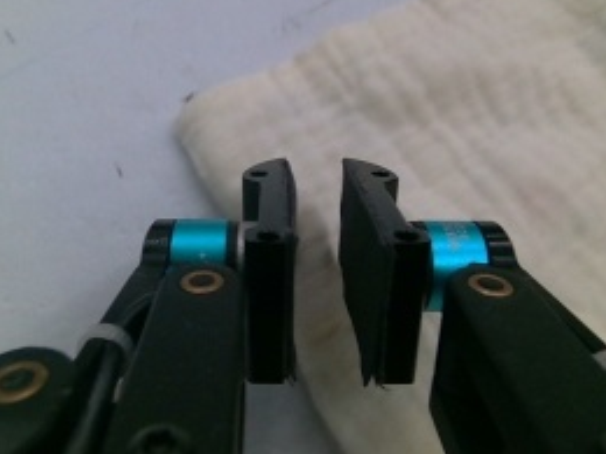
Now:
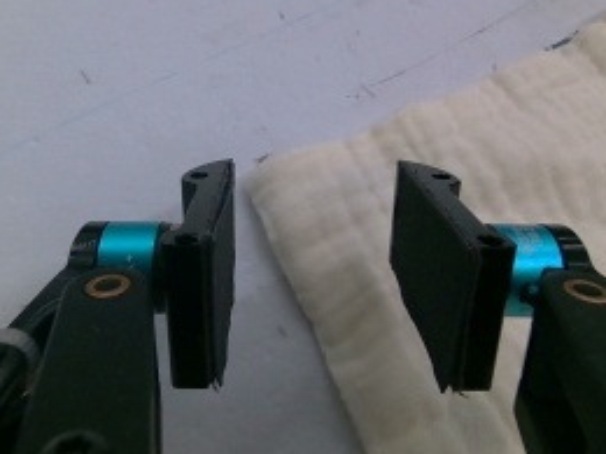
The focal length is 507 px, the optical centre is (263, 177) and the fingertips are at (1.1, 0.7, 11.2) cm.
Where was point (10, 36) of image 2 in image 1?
out of view
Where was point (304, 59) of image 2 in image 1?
out of view
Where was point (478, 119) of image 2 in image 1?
[403, 36]
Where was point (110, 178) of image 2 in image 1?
[40, 130]
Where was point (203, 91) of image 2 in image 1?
[128, 40]
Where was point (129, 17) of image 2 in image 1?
out of view
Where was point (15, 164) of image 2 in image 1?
out of view
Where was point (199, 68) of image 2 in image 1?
[123, 18]
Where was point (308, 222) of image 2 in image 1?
[233, 152]
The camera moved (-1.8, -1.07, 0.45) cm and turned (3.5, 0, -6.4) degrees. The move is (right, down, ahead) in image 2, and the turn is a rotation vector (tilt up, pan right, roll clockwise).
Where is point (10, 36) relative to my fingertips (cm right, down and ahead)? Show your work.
In image 1: out of view, so can't triangulate
Depth ~ 14.8 cm
Right of the camera = (x - centre x) * depth / focal length = (10 - 263) * 14.8 / 507 = -7.4 cm
Down from the camera = (y - centre y) * depth / focal length = (36 - 177) * 14.8 / 507 = -4.1 cm
From the fingertips = (right, down, depth) - fingertips = (-7.4, -4.1, 14.8) - (1.1, 0.7, 11.2) = (-8.5, -4.8, 3.6) cm
Between the fingers? no
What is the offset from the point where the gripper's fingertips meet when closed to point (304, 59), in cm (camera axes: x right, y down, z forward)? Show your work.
In image 1: out of view, so can't triangulate
Depth ~ 15.7 cm
Right of the camera = (x - centre x) * depth / focal length = (304 - 263) * 15.7 / 507 = 1.3 cm
Down from the camera = (y - centre y) * depth / focal length = (59 - 177) * 15.7 / 507 = -3.7 cm
From the fingertips = (right, down, depth) - fingertips = (1.3, -3.7, 15.7) - (1.1, 0.7, 11.2) = (0.2, -4.4, 4.5) cm
Between the fingers? no
